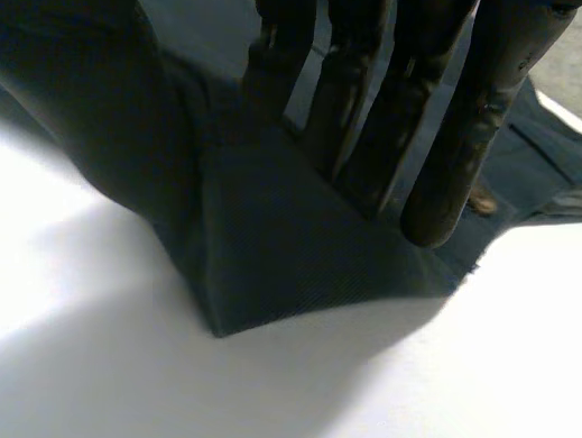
Which is closer to the camera if you compare the point at column 371, row 418 and the point at column 573, row 89?
1. the point at column 371, row 418 2. the point at column 573, row 89
1. the point at column 371, row 418

Which one's nearer, the point at column 241, row 437 or the point at column 552, row 53?
1. the point at column 552, row 53 2. the point at column 241, row 437
2. the point at column 241, row 437

Could you estimate how far the point at column 352, row 405 is from the camera?
1. 79.3 centimetres 2. 20.1 centimetres 3. 39.9 centimetres
2. 20.1 centimetres

From this vantage point, how far off is the point at column 336, row 437?
1. 34.0 centimetres 2. 19.0 centimetres
2. 19.0 centimetres

How far does the camera sit from the point at column 397, row 404?
1. 20.8 centimetres 2. 9.9 centimetres 3. 43.5 centimetres 4. 4.8 centimetres
1. 20.8 centimetres

Tell me how far it is between the point at column 552, row 53 and the point at column 336, row 437.
1. 62.3 centimetres 2. 129.6 centimetres
1. 62.3 centimetres

